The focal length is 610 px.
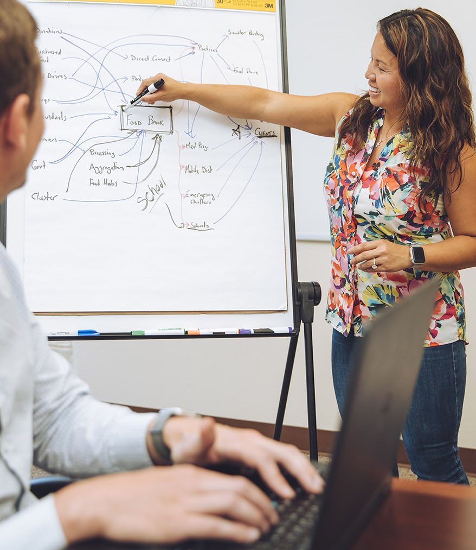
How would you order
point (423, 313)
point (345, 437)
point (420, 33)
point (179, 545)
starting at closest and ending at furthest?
point (345, 437) → point (179, 545) → point (423, 313) → point (420, 33)

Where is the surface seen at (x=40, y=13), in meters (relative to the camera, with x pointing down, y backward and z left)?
(-0.67, -1.59, 0.51)

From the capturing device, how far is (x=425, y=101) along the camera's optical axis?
57.9 inches

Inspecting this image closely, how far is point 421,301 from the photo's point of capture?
1.82 feet

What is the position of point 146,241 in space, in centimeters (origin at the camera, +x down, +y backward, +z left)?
(-8, -158, 24)

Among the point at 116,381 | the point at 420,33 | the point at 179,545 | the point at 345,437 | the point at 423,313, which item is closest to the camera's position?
the point at 345,437

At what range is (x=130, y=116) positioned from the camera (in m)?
1.59

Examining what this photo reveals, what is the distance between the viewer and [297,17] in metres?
2.43

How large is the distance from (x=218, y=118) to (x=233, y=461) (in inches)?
44.9

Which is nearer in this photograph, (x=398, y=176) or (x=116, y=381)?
(x=398, y=176)

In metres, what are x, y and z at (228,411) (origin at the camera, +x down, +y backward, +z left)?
(0.61, -2.73, 0.04)

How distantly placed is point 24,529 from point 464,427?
2185 mm

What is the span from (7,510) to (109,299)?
92cm

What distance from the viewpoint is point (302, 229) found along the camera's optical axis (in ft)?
8.23

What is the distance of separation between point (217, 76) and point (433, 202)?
654 mm

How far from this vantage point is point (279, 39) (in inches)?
66.6

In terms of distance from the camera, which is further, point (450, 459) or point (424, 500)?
point (450, 459)

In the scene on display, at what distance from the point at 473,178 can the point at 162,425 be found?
41.5 inches

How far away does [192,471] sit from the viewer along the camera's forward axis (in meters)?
0.55

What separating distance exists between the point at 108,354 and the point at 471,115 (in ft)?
6.34

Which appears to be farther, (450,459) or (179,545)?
(450,459)

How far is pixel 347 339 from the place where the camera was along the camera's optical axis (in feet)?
5.35

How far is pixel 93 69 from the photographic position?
5.23 feet
